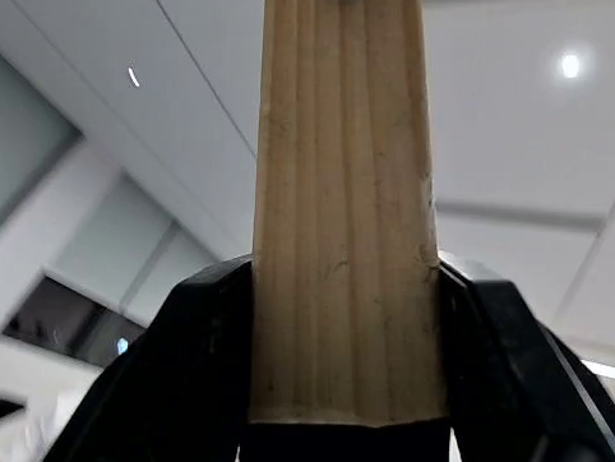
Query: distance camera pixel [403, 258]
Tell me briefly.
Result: Roughly 8.1 cm.
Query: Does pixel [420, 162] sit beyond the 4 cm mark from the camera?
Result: Yes
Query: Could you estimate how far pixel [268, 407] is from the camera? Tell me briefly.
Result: 7.7 cm or so.
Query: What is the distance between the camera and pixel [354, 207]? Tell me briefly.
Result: 8.5 cm.
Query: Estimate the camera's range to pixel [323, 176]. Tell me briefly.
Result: Close to 8.8 cm.
